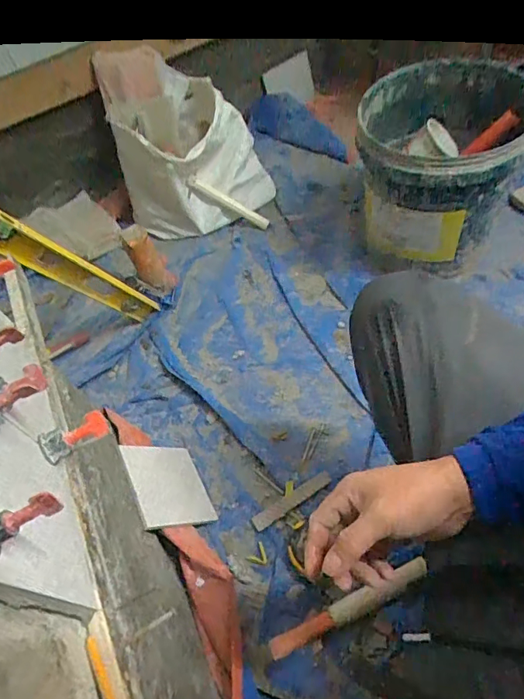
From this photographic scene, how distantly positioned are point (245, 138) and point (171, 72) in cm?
22.1

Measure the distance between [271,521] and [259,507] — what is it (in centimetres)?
3.3

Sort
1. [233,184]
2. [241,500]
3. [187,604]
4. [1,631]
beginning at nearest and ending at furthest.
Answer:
[1,631], [187,604], [241,500], [233,184]

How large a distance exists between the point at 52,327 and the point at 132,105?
530 millimetres

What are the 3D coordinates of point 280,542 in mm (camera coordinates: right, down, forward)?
(29, 310, 769)

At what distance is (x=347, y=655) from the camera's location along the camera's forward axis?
0.67 metres

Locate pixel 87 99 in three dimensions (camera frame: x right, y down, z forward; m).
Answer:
(-0.411, -0.588, 1.123)

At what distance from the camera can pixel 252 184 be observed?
1182 millimetres

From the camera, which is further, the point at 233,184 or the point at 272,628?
the point at 233,184

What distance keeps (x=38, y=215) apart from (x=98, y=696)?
119.9cm

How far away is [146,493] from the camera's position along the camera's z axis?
757 millimetres

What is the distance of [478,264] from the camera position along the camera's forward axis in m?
1.02

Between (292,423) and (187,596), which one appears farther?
(292,423)

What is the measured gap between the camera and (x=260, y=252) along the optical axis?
1.17 m

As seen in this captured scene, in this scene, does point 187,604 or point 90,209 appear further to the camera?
point 90,209

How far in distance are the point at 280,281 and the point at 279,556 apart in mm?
600

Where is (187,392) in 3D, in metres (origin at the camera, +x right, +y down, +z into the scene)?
(-0.151, 0.087, 0.962)

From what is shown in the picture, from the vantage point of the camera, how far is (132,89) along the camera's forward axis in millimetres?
1104

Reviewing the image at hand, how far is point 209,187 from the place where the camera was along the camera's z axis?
1.15 m

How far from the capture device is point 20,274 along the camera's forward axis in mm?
672

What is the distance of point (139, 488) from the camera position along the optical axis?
75.3cm

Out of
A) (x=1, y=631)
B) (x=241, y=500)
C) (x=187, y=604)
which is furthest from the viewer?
(x=241, y=500)

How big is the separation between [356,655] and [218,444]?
390mm
